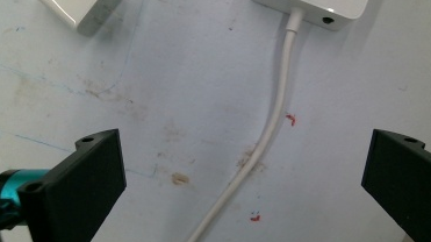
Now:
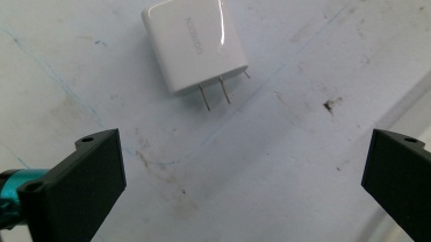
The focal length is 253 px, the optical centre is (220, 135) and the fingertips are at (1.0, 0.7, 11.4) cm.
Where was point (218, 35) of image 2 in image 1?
out of view
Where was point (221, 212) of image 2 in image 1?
[164, 102]
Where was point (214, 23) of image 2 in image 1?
out of view
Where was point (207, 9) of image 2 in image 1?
out of view
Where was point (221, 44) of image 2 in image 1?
out of view
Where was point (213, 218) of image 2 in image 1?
[161, 109]
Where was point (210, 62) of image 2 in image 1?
out of view
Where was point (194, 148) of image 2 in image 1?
[122, 68]
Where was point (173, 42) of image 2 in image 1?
out of view
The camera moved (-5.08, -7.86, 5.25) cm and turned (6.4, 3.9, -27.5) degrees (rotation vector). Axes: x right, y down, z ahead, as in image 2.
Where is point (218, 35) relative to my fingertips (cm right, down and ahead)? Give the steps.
Same point in image 1: out of view, so can't triangulate
Estimated depth ~ 13.6 cm
Right of the camera = (x - centre x) * depth / focal length = (218 - 220) * 13.6 / 253 = -0.1 cm
Down from the camera = (y - centre y) * depth / focal length = (35 - 135) * 13.6 / 253 = -5.4 cm
From the fingertips = (right, down, depth) - fingertips = (-0.1, -5.4, 13.6) - (1.0, 0.7, 11.4) = (-1.1, -6.1, 2.2) cm
Between the fingers? no
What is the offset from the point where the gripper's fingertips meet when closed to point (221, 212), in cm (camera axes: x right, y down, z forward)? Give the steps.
Same point in image 1: (164, 102)
Lens distortion: small
With the camera's turn undone = (164, 102) rotated by (-6.4, -3.9, 27.5) degrees = (162, 103)
Disparity in y = 103 - 212 = -109 px
Pixels from centre = 103 - 135 = -32 px
Depth = (focal length * move down - pixels from centre * move ahead) / disparity = (253 * (-7.86) - (-32) * 5.25) / (-109) = (-1988.58 - (-168)) / (-109) = -1820.58 / (-109) = 16.7 cm
Right of the camera = (x - centre x) * depth / focal length = (221 - 220) * 16.7 / 253 = 0.1 cm
Down from the camera = (y - centre y) * depth / focal length = (212 - 135) * 16.7 / 253 = 5.1 cm
From the fingertips = (right, down, depth) - fingertips = (0.1, 5.1, 16.7) - (1.0, 0.7, 11.4) = (-0.9, 4.4, 5.3) cm
Between the fingers? no
